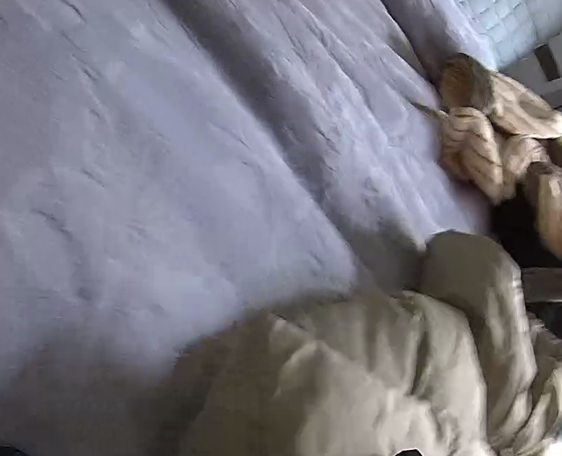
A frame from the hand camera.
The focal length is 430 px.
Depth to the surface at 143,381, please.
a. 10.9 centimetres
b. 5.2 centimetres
a. 10.9 centimetres
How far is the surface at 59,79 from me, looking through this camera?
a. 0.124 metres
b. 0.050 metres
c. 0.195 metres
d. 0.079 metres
a. 0.124 metres
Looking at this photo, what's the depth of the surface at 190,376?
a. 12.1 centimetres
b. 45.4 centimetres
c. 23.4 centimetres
a. 12.1 centimetres
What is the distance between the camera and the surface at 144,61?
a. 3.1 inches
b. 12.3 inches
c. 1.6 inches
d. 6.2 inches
d. 6.2 inches
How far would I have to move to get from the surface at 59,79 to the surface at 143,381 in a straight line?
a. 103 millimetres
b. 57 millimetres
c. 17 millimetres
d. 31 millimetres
a. 103 millimetres
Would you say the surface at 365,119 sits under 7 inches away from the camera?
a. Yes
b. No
b. No
